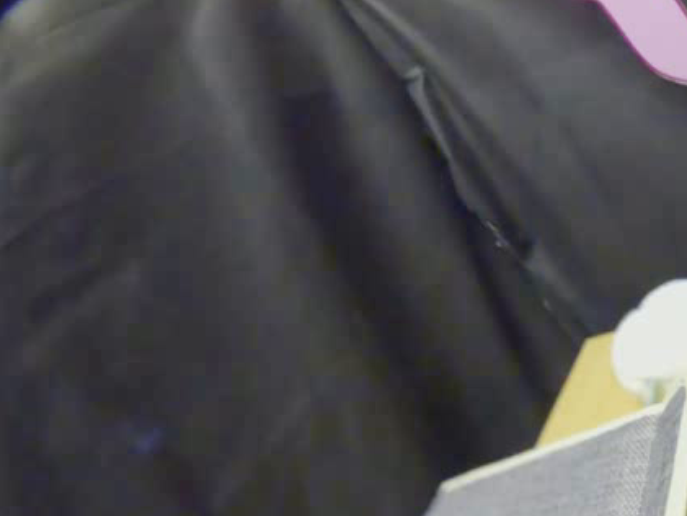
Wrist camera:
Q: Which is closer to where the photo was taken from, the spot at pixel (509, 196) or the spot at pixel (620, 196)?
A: The spot at pixel (620, 196).
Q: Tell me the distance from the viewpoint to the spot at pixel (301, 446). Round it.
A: 60cm.
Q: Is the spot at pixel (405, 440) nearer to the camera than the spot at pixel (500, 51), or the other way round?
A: The spot at pixel (405, 440).
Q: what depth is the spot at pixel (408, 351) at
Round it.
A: 71cm.
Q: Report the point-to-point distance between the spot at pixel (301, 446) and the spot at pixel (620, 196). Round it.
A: 60cm.
